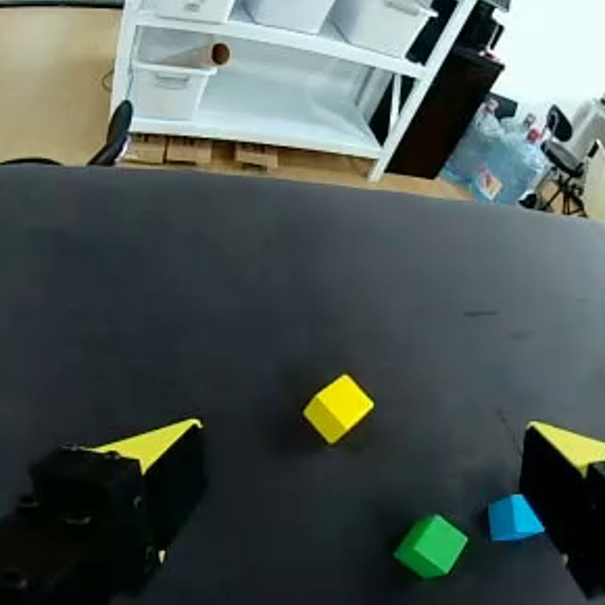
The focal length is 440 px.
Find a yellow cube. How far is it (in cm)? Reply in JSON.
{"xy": [339, 405], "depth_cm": 27.9}
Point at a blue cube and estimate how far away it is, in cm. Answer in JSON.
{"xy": [516, 520], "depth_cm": 26.1}
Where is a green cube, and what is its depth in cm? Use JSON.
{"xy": [432, 545], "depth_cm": 23.1}
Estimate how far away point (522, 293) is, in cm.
50.5
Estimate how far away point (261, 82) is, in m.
1.846
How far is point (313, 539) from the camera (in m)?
0.236
